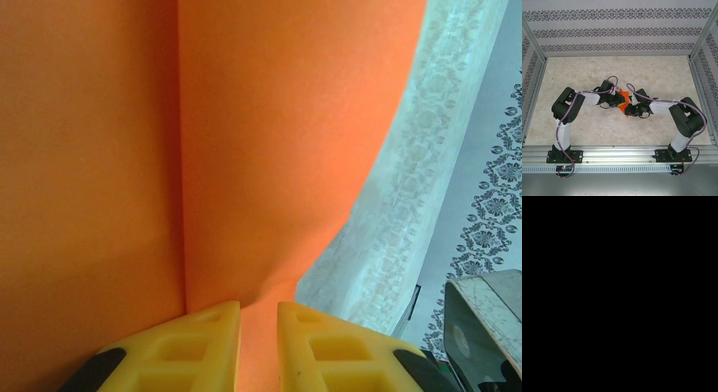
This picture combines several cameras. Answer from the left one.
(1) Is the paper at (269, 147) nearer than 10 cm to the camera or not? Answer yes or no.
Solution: Yes.
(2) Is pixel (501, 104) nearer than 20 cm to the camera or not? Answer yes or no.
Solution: No.
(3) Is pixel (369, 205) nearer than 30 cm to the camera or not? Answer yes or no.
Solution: Yes.
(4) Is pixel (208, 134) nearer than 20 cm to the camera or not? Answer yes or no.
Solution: Yes.
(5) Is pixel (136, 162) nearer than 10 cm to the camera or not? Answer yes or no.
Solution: Yes.
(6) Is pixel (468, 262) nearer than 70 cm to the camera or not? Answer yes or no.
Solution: Yes.
